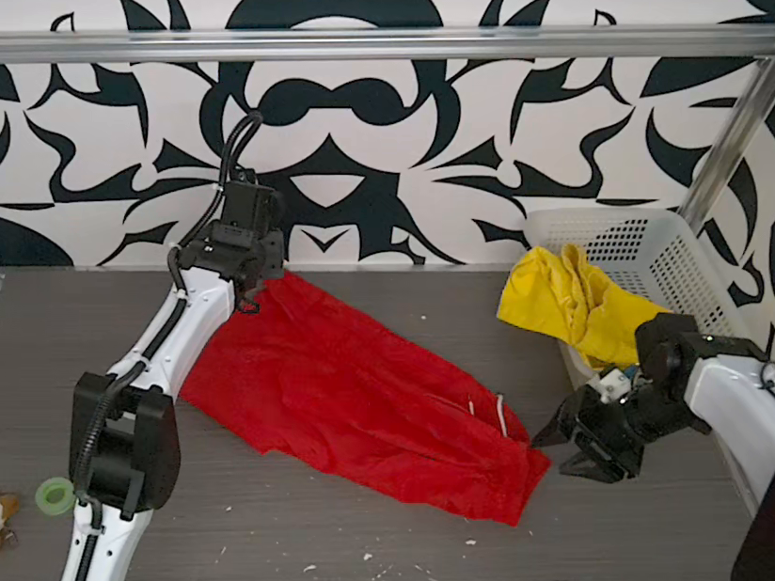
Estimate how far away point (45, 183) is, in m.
1.155
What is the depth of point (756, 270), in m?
1.047
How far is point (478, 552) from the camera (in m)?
0.915
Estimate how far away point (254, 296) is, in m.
1.199
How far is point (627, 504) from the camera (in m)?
0.973
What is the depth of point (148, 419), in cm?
64.6
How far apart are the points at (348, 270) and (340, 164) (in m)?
0.210
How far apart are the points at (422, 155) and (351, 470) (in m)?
0.511
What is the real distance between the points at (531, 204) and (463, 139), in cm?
18.5
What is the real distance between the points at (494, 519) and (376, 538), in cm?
15.2
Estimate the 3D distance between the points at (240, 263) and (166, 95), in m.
0.383
